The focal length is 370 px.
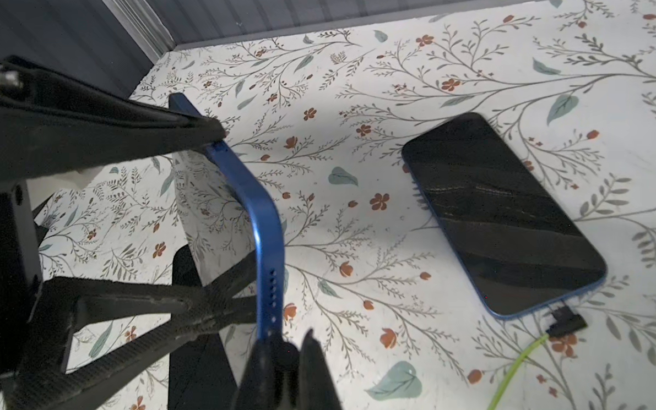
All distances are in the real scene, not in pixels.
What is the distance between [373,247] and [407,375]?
0.085 meters

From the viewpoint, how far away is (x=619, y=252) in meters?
0.245

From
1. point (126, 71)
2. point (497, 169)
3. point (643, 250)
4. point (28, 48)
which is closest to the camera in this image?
point (643, 250)

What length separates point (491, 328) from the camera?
248 millimetres

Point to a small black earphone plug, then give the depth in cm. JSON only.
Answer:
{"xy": [286, 349], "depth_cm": 9.2}

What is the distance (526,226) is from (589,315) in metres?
0.055

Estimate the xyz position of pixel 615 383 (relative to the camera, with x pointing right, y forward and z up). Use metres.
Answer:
(0.144, 0.218, -0.082)

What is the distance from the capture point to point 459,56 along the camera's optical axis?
0.376 metres

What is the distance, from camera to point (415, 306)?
0.270 metres

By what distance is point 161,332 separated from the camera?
0.145 metres

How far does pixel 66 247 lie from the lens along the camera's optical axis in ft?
1.462

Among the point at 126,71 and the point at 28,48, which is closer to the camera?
the point at 28,48

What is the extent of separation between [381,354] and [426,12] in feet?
1.177

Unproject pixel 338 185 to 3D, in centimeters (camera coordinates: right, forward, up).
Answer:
(0.8, 34.6, 1.8)

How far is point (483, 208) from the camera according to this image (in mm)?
278

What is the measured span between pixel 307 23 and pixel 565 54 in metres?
0.351

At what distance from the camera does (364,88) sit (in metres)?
0.402

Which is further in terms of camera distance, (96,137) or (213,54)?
(213,54)
